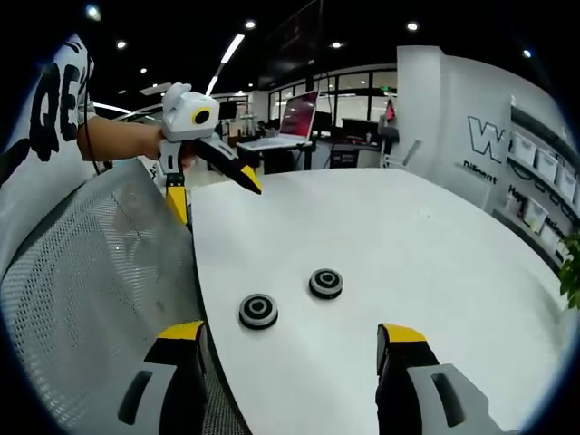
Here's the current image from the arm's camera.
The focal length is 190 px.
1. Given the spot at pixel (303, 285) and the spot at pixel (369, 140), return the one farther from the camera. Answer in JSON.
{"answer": "spot at pixel (369, 140)"}
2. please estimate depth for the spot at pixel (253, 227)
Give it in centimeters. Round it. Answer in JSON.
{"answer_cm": 37}
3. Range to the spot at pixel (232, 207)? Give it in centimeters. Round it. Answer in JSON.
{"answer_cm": 44}
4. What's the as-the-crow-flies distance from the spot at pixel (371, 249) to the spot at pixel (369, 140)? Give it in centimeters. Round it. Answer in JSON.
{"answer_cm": 252}
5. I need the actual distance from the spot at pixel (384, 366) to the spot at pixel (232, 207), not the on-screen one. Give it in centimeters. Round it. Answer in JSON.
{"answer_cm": 43}
